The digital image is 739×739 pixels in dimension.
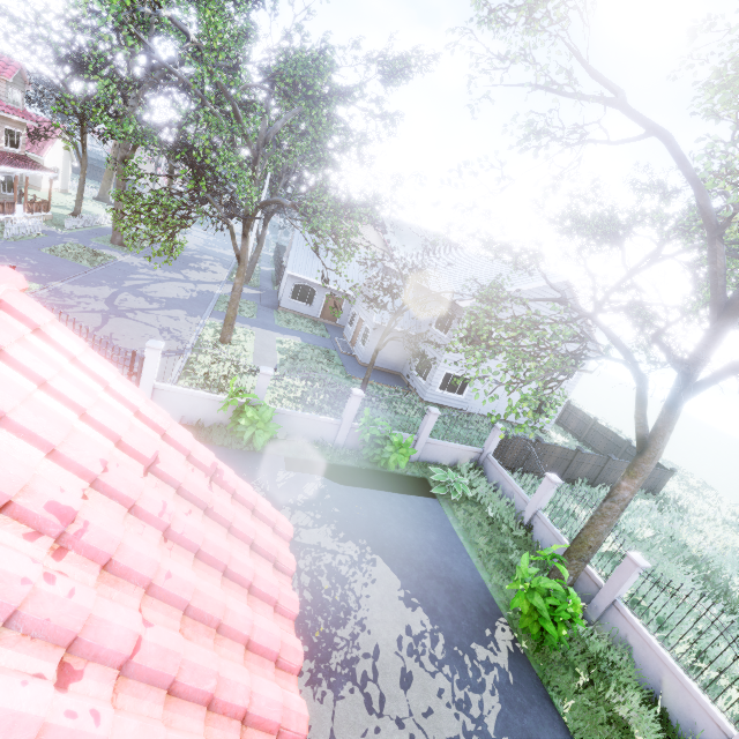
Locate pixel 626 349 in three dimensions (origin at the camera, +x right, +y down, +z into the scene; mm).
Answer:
(7263, -571, 10445)

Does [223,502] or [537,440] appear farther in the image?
[537,440]

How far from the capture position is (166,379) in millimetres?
14352

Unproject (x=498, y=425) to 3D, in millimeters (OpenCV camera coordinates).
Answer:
(5433, 2363, 15594)

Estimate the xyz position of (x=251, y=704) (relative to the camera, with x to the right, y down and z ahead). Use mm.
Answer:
(-961, 2723, 3000)

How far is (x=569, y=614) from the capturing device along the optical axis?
870cm

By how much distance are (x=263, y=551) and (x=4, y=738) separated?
286 centimetres

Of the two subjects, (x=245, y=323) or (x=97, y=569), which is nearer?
(x=97, y=569)

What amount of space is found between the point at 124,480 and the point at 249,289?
31361mm

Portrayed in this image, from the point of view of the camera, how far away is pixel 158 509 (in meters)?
3.35

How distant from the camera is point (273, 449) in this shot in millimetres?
12688

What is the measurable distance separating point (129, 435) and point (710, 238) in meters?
11.8

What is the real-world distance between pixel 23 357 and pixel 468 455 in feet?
50.0

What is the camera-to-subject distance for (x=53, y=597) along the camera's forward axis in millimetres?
2201

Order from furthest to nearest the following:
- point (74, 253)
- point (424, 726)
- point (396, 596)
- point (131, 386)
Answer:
point (74, 253) → point (396, 596) → point (424, 726) → point (131, 386)

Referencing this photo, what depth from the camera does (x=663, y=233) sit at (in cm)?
1116

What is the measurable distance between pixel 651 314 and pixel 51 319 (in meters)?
36.7

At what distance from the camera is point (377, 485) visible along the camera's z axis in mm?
12969

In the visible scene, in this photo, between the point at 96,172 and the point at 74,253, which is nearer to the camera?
the point at 74,253

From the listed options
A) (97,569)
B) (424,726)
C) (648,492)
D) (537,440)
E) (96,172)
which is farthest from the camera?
(96,172)

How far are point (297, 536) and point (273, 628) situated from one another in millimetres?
6230

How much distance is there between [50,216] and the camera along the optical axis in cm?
2848

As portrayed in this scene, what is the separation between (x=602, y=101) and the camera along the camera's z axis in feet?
24.6
